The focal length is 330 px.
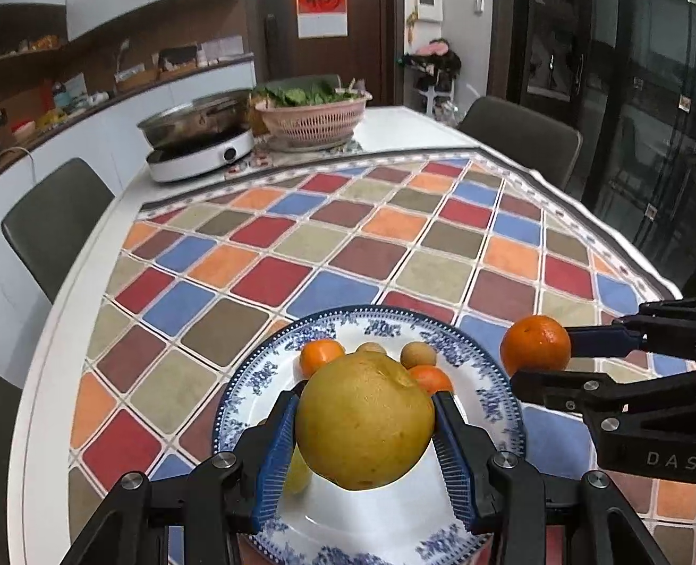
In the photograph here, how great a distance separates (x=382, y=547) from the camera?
0.467 ft

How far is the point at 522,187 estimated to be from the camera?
19.97 inches

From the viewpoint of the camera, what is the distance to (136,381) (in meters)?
0.246

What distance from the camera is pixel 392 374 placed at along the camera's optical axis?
0.332ft

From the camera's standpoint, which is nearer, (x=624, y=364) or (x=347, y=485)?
(x=347, y=485)

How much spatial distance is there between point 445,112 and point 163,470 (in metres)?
2.121

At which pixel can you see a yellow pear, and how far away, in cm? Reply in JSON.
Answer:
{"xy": [365, 422], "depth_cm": 9.0}

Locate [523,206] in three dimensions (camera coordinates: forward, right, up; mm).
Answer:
(453, 273, 126)

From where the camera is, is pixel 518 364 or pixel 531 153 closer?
pixel 518 364

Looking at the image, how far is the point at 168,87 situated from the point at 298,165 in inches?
54.27

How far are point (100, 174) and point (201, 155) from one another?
121.0 cm

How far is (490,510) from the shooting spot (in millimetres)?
56

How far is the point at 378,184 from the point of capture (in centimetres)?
50.2

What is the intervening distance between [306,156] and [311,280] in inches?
15.28

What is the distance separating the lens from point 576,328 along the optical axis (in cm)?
14.9

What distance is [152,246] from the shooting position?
1.367ft

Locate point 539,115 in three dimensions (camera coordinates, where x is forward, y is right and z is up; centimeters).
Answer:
(60.4, 43.9, 41.0)

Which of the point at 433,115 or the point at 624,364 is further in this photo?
the point at 433,115
